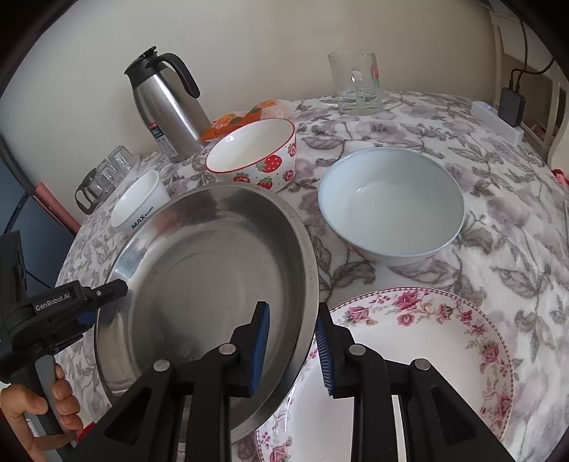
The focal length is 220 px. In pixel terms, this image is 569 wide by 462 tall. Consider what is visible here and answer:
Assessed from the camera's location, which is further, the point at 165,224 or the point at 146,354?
the point at 165,224

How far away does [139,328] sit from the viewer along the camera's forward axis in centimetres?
18.0

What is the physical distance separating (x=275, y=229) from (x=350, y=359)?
11.5cm

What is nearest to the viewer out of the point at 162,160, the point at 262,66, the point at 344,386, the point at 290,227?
the point at 344,386

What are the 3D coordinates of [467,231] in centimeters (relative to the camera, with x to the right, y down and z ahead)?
(16.8, -1.8, 15.4)

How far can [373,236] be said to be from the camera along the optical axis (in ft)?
0.56

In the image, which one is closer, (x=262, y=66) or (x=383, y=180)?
(x=383, y=180)

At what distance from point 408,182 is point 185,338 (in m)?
0.24

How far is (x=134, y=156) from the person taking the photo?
54.5 centimetres

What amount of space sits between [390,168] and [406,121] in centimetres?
19.0

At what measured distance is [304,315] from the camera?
10.6 cm

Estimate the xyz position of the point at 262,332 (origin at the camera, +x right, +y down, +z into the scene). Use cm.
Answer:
(-1.1, 3.6, 9.2)

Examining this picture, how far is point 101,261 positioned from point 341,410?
47.7 centimetres

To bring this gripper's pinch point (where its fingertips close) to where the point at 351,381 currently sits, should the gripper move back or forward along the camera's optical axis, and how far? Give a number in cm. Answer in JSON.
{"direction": "back", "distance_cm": 6.4}

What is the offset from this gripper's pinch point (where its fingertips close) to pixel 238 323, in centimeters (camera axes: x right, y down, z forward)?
(-3.9, 1.8, 2.5)

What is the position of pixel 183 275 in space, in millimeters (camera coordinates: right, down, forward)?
(-103, 24, 196)

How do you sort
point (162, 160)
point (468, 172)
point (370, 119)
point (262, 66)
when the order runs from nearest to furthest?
point (468, 172), point (370, 119), point (262, 66), point (162, 160)

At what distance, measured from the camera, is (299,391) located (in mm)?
131

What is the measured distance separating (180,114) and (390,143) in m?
0.39

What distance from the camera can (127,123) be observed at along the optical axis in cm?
48.6

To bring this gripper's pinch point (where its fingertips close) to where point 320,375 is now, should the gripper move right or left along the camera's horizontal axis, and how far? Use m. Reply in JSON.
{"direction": "right", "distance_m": 0.022}

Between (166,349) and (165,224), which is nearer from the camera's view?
(166,349)

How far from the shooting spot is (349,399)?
12.4 centimetres

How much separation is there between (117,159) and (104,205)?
15.2 centimetres

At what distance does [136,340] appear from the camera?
0.17m

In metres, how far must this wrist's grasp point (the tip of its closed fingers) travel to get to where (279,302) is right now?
0.02

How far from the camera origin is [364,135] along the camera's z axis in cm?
27.0
